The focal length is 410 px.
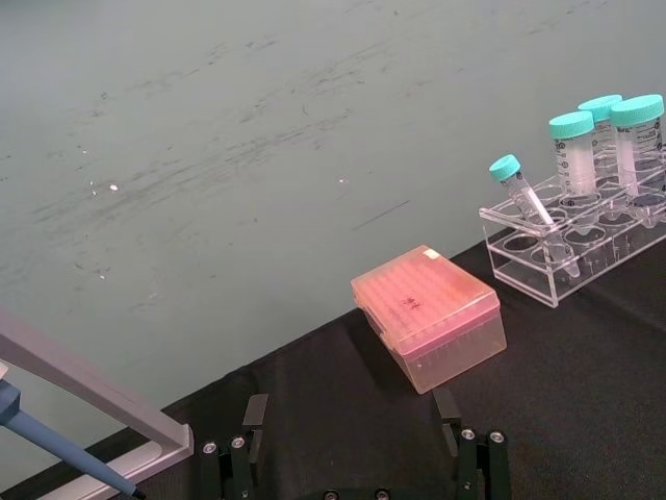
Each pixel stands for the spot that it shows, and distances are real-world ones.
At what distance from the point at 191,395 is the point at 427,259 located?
0.877 feet

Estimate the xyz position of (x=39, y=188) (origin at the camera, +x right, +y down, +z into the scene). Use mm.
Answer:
(-409, -77, 562)

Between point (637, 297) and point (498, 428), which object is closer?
point (498, 428)

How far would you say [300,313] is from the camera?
0.741 meters

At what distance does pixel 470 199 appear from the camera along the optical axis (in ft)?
2.558

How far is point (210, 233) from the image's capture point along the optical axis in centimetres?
65.1

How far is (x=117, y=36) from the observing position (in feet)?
1.766

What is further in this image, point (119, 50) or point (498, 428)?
point (119, 50)

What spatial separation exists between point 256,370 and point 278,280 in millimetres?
308

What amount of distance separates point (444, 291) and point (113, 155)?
50.2cm

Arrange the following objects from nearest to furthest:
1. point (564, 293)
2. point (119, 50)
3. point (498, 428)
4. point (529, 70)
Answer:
point (498, 428) < point (564, 293) < point (119, 50) < point (529, 70)

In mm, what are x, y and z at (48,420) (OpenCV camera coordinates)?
(-467, 288, 662)

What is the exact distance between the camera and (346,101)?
0.655 m

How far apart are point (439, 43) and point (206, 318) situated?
600 millimetres

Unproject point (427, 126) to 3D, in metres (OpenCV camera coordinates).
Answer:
(0.160, -0.203, 0.708)

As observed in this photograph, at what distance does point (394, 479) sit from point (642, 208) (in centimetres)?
30.6

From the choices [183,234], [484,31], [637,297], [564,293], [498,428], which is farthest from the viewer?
[484,31]

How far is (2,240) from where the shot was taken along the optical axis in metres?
0.567

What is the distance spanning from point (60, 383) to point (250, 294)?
423 millimetres

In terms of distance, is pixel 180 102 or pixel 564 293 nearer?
pixel 564 293

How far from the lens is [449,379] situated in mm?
309

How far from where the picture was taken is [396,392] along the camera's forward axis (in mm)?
319

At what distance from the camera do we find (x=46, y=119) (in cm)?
54.2
